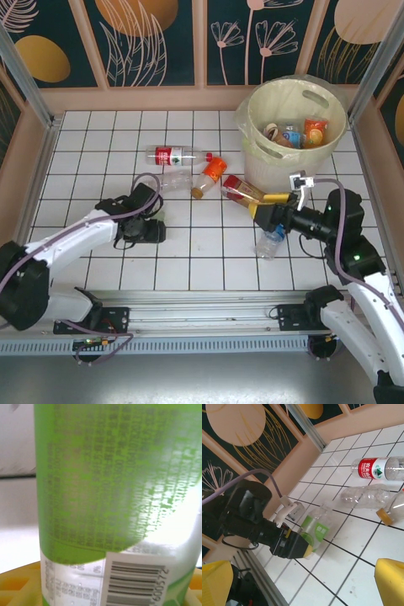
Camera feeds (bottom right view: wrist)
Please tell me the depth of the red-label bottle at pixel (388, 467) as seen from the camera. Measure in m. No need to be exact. It's about 0.43 meters away.
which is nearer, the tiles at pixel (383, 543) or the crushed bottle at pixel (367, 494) The tiles is closest.
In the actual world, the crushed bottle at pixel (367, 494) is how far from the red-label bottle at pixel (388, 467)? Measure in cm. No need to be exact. Just about 9 centimeters.
